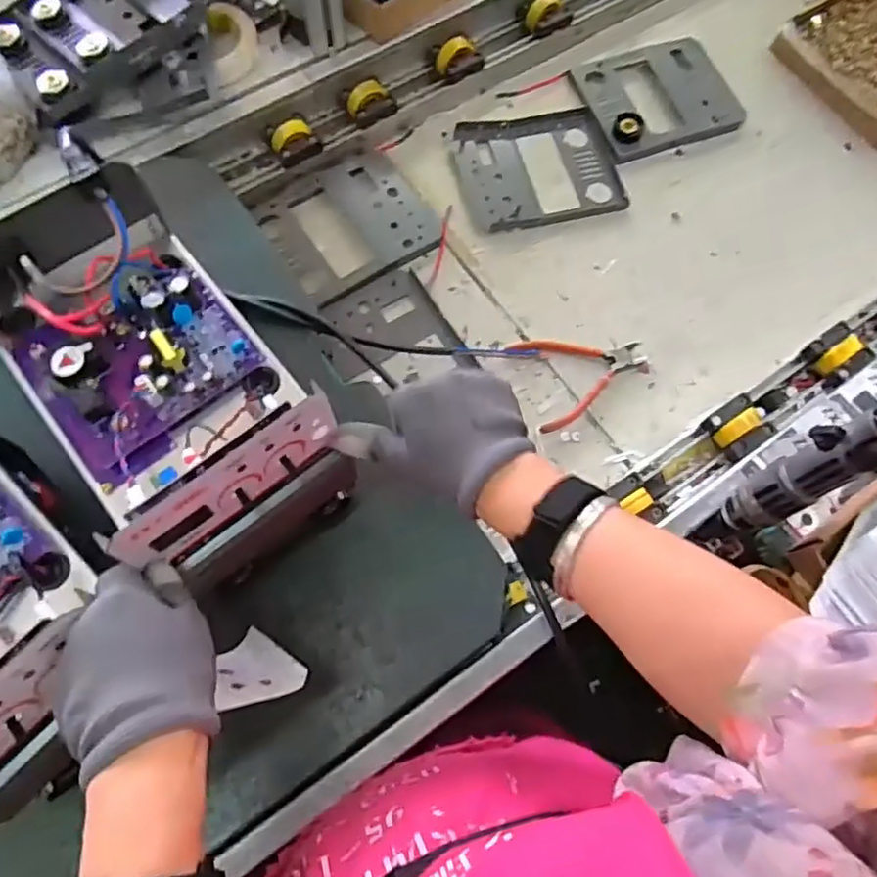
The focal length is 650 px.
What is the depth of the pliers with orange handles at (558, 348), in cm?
71.1
